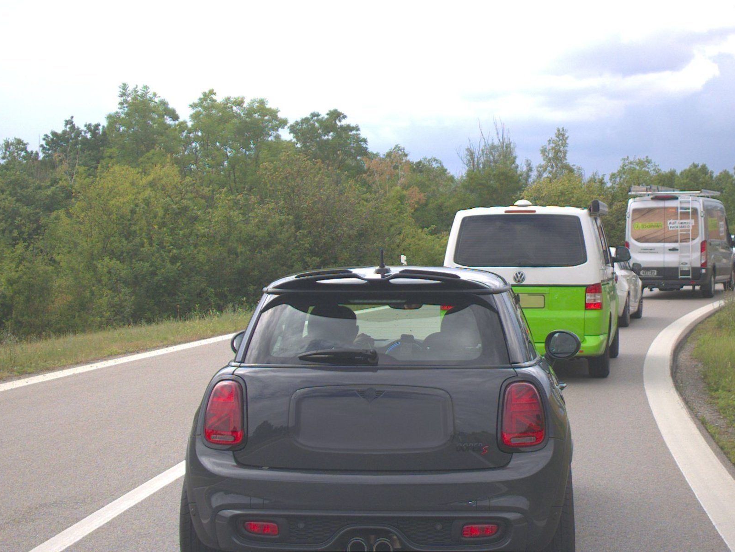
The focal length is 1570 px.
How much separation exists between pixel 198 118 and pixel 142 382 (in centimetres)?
4012

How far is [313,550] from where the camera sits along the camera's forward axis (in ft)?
21.1

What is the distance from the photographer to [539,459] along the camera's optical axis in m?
6.52

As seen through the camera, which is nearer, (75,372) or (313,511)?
(313,511)

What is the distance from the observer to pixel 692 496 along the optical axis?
9618mm

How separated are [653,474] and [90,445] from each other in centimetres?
439

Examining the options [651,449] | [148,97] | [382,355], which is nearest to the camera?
[382,355]

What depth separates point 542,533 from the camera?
20.8ft

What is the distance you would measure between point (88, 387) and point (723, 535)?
999 cm

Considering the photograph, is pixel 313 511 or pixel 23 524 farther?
pixel 23 524

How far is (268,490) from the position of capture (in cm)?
660

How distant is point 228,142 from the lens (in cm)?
5816

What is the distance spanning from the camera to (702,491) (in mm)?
9729

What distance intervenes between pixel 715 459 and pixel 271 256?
106 ft

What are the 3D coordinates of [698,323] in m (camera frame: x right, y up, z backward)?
(5.88, -0.84, -27.89)

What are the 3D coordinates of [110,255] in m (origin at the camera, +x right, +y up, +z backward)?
(-6.93, 0.55, -42.53)

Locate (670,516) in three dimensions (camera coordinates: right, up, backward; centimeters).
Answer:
(173, -136, -894)

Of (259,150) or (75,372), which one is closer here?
(75,372)

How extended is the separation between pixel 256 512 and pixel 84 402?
9.22 m

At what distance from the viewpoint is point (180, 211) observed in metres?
42.2

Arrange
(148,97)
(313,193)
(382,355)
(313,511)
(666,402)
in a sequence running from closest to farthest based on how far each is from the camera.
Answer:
(313,511) → (382,355) → (666,402) → (313,193) → (148,97)

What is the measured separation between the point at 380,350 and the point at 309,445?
2191mm

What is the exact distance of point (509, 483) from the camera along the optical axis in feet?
21.4
